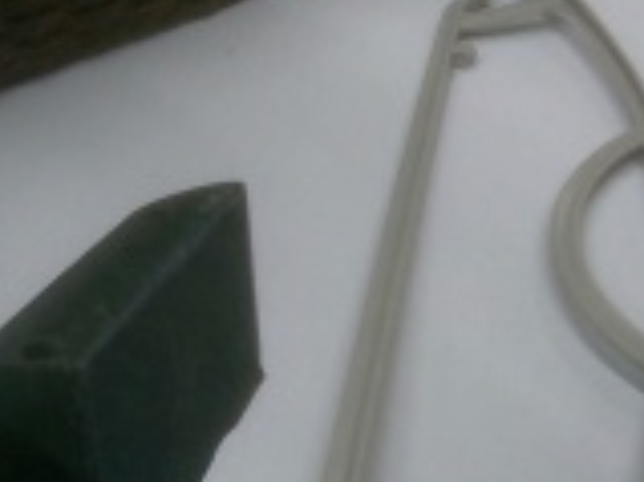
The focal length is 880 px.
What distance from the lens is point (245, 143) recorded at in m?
0.352

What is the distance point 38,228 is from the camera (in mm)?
329

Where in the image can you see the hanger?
[641, 293]

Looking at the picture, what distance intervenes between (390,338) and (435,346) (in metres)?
0.014

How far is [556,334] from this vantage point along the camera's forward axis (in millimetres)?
261

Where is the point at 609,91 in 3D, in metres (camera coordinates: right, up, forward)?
(0.118, 0.062, 0.348)

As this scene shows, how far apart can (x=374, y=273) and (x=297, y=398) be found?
50 millimetres

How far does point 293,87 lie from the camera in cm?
37.6

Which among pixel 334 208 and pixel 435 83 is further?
pixel 435 83

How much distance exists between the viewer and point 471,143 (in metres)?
0.333

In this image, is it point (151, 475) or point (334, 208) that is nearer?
point (151, 475)

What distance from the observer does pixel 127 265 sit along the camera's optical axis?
8.5 centimetres

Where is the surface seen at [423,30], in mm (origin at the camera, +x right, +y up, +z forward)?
(47, 97, 400)

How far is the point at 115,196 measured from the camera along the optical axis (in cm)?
33.8

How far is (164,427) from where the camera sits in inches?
3.27

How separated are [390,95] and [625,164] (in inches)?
4.10

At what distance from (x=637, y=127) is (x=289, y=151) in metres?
0.133
